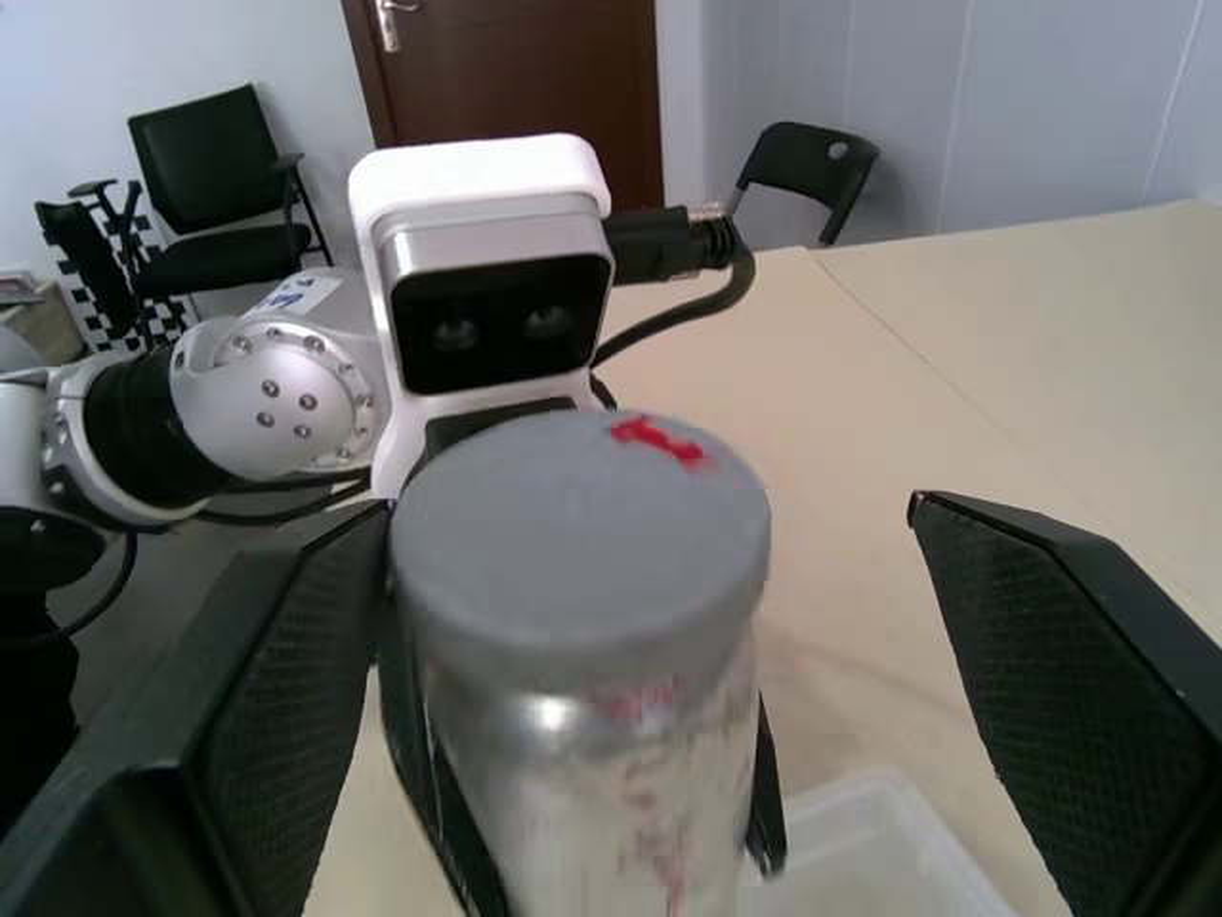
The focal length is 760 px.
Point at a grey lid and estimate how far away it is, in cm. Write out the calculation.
Position in the image: (575, 549)
Opposite edges: (392, 550), (768, 550)
Apparent span = 768 - 392 = 376 px
Physical span ~ 4.3 cm
Depth = focal length * physical span / apparent span = 760 * 4.3 / 376 = 8.7 cm
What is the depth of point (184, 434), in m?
0.246
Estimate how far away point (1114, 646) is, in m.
0.065
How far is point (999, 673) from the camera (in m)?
0.082
